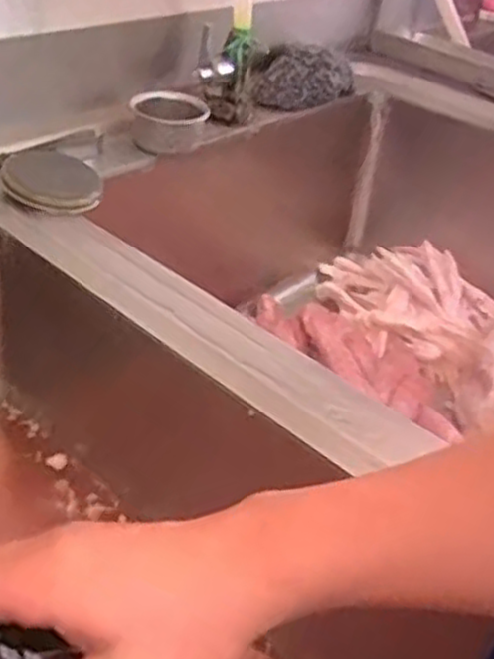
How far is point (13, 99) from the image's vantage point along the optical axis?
77.1 centimetres

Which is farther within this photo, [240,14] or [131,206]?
[131,206]

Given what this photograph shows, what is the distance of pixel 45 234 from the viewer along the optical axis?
59.5 cm

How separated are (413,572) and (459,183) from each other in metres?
0.723

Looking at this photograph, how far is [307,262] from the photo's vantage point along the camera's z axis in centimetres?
109.5

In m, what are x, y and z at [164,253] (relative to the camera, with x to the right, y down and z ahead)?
(-0.112, -0.103, 1.044)

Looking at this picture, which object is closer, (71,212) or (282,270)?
(71,212)

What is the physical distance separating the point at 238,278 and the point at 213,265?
4.4 cm

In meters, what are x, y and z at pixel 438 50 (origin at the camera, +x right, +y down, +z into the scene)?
(0.267, -0.388, 1.035)

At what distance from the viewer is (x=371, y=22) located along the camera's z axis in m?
1.051

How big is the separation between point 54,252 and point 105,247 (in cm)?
3.8

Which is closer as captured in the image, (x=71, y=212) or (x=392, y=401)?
(x=71, y=212)

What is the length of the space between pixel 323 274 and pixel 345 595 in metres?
0.752

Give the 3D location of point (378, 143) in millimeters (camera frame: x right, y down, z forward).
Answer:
(176, -248, 1009)

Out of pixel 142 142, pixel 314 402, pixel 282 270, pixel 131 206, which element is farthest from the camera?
pixel 282 270

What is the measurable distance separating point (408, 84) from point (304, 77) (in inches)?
7.83

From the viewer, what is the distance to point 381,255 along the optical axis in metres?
1.006

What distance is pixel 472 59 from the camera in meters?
1.022

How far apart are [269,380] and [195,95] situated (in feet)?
1.400

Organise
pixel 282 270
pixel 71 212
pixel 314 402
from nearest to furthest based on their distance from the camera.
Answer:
1. pixel 314 402
2. pixel 71 212
3. pixel 282 270

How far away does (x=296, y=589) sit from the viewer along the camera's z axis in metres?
0.320

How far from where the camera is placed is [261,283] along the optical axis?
110.0 cm

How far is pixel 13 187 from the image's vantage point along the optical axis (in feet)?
2.034
